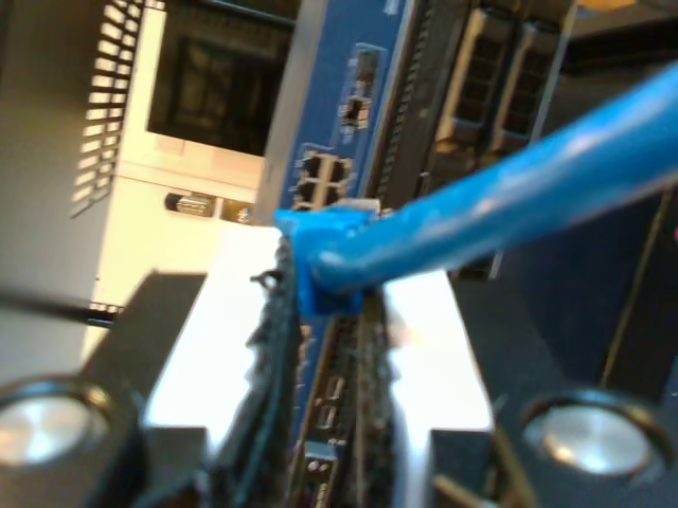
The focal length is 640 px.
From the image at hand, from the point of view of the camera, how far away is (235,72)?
2.38 metres

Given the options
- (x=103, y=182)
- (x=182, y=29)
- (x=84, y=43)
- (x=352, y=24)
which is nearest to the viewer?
(x=352, y=24)

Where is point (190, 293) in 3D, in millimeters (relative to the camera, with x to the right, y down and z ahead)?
(-21, 6, 87)

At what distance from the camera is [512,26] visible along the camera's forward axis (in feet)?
1.13

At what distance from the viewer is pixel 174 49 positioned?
2332 mm

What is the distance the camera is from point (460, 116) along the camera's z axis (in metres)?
0.35

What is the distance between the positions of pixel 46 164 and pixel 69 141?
0.185 feet

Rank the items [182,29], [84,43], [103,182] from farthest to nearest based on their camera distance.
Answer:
[182,29], [103,182], [84,43]

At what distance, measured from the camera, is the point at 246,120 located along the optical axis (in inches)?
95.72

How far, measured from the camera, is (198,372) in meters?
0.07

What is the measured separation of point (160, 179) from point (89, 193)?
2.04m

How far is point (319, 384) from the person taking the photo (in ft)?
1.25

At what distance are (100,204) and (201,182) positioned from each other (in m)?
1.96

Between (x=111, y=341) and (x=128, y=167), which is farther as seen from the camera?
(x=128, y=167)

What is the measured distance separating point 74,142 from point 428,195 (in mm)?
309

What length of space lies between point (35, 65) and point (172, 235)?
7.469ft

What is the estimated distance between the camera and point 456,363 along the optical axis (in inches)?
2.90

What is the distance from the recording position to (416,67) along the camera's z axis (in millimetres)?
346

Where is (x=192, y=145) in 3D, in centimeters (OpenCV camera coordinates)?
(-60.6, -41.8, 254.1)

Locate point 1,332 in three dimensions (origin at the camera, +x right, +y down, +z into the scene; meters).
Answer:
(-0.227, 0.053, 0.427)

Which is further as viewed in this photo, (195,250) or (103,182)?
(195,250)

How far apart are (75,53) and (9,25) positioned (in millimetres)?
141

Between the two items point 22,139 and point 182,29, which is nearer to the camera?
point 22,139
